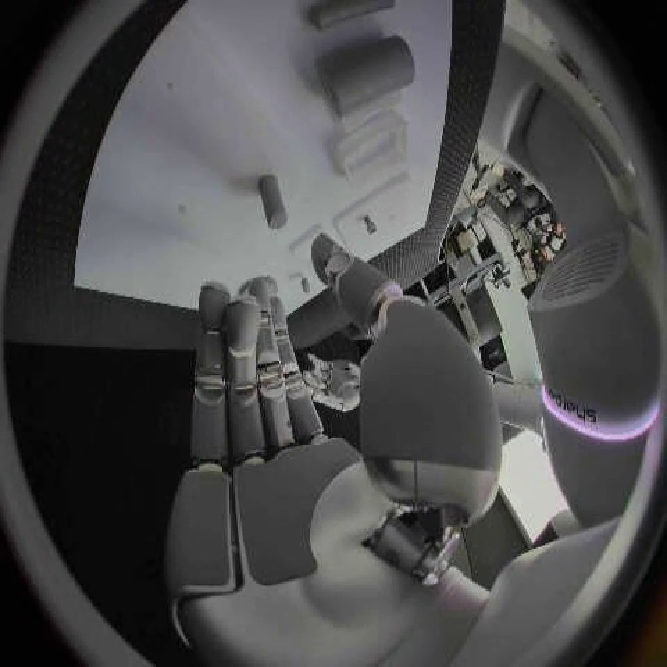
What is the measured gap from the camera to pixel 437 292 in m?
1.169

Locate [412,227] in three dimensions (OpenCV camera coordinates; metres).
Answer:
(0.163, -0.164, 0.319)

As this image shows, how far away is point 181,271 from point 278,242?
12.1 centimetres

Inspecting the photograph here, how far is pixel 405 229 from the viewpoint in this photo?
31.9cm

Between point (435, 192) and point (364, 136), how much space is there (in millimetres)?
194

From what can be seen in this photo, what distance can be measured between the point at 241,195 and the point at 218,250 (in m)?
0.064

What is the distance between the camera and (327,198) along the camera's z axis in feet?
0.626

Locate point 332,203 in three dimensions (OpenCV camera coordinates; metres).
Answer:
(0.005, -0.122, 0.201)

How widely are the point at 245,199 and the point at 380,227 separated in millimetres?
211

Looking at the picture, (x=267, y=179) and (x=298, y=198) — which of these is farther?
(x=298, y=198)

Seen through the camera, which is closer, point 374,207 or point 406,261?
point 374,207

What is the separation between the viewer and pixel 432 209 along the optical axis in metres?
0.294

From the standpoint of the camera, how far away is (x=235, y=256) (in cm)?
20.0

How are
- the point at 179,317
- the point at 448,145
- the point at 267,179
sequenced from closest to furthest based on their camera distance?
the point at 267,179, the point at 448,145, the point at 179,317

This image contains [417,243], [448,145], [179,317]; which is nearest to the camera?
[448,145]

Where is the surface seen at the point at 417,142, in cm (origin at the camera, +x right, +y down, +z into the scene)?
(10.0, -17.1, 15.3)

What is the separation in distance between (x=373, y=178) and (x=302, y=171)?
3.44 inches

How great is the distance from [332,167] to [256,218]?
89 mm

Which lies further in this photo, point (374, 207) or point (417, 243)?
point (417, 243)

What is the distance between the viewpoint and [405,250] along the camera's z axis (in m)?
0.408

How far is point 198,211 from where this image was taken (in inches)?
4.97

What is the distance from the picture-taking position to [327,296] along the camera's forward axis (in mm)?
452

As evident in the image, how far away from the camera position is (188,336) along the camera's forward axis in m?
0.300
